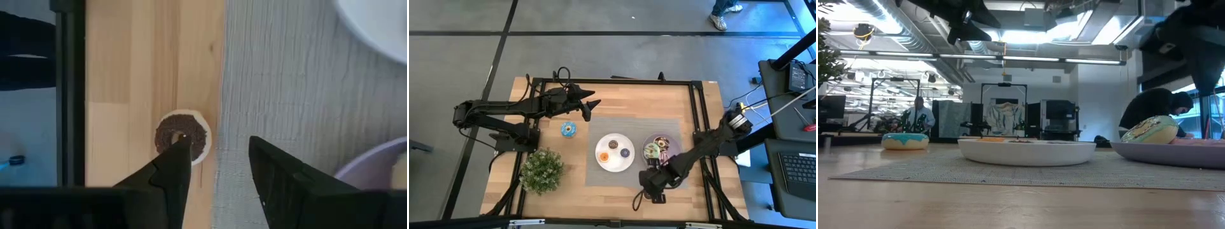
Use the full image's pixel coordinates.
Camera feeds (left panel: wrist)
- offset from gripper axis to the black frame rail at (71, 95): Left 14 cm / up 0 cm
